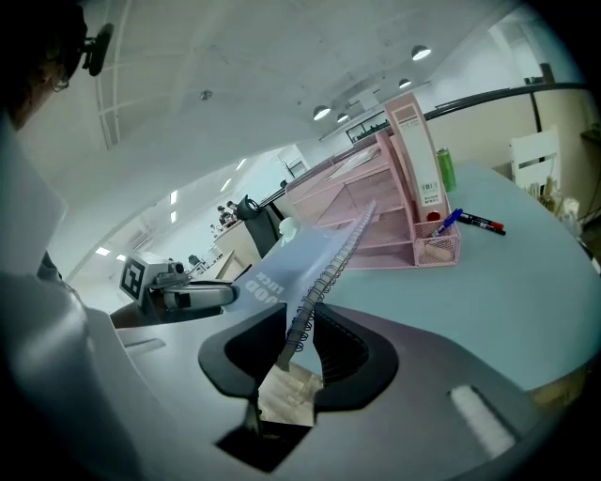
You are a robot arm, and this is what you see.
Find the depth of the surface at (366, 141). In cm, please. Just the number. 59.7
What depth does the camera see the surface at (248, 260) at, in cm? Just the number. 180.6
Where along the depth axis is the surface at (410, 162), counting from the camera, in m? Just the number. 0.202
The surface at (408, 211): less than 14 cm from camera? no
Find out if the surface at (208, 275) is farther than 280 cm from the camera no
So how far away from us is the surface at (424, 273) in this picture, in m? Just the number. 0.238
